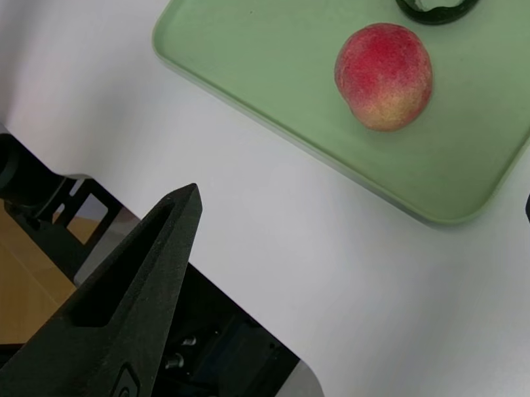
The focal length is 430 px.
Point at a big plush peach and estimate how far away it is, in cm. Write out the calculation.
Location: (382, 69)
Opposite edges: (357, 31), (413, 120)
Size in the image = √((413 - 357)² + (120 - 31)²) = 105 px
Real size ≈ 7.4 cm
Depth = focal length × real size / size in the image = 430 × 7.4 / 105 = 30.3 cm
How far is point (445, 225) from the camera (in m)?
0.317
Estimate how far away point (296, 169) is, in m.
0.368
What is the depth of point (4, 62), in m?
0.536
